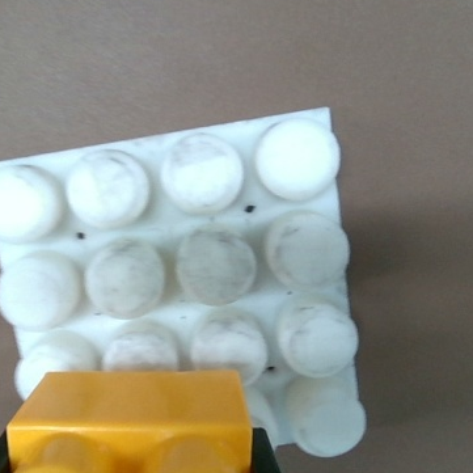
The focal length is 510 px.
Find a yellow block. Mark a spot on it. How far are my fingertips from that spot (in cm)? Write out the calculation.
Where the fingertips would meet: pixel (136, 450), depth ≈ 16.4 cm
Yellow block: pixel (135, 452), depth ≈ 12.6 cm
Forward = object depth − fingertip depth = 12.6 − 16.4 = -3.8 cm
Right of the fingertips ≈ 0.2 cm
Down from the fingertips ≈ -1.4 cm
Total distance = √(forward² + right² + down²) = √((-3.8)² + 0.2² + (-1.4)²) = 4.1 cm
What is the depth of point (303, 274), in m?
0.175
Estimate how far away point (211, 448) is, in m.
0.122
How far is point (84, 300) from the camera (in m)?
0.193
